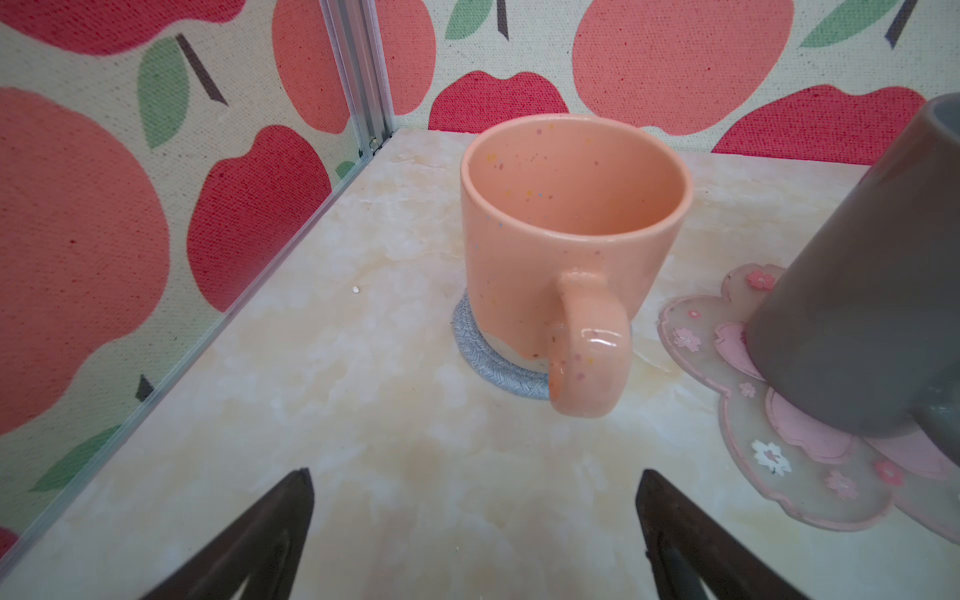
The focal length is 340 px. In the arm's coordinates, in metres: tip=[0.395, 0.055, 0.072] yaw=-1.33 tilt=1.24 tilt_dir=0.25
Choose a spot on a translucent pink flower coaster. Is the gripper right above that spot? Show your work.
Translucent pink flower coaster: pixel (838, 478)
Where the gripper would land: (478, 533)
Gap right in the image ≈ 0.159 m
Gap up in the image ≈ 0.018 m
Image right, in the arm's axes = (cos(yaw), sin(yaw)) = (cos(-1.33), sin(-1.33)) = (0.238, -0.971)
Image up, in the arm's axes = (-sin(yaw), cos(yaw)) = (0.971, 0.238)
Move = gap right × image right + gap up × image up = 0.159 × (0.238, -0.971) + 0.018 × (0.971, 0.238) = (0.055, -0.150) m
New position = tip + move = (0.395, 0.055) + (0.055, -0.150) = (0.450, -0.095) m
Distance to move = √(0.055² + (-0.150)²) = 0.160 m
Lined up (within 0.02 m)? 0.160 ≥ 0.02, so no
